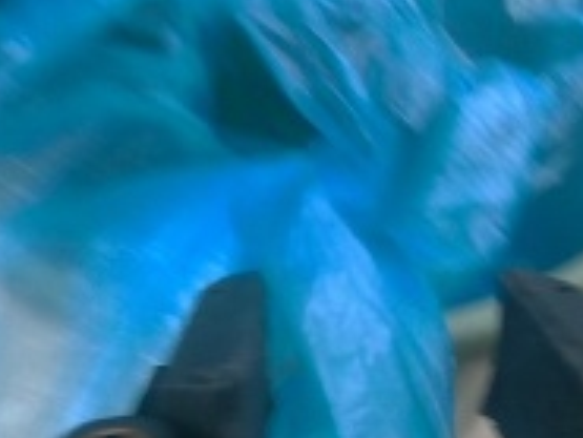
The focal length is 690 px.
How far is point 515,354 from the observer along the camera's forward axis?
87 mm

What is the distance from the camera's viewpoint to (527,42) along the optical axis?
195 mm

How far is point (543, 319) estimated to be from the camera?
0.08 meters

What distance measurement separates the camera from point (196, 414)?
0.229ft

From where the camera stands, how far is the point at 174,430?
70mm

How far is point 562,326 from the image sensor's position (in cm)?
8.0
